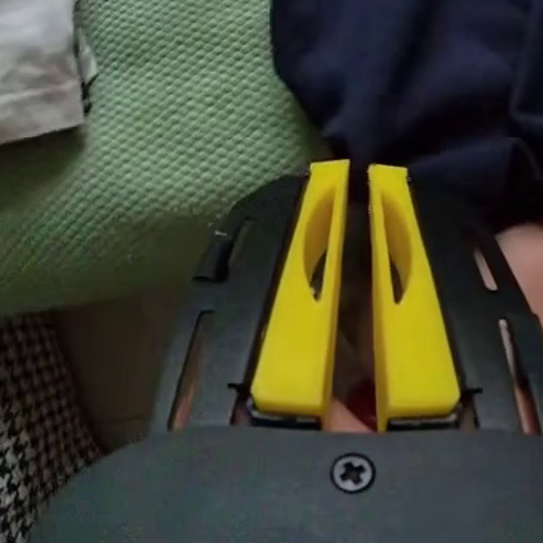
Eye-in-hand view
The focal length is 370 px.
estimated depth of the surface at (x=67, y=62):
22cm
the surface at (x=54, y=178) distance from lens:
26cm
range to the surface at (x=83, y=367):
75cm
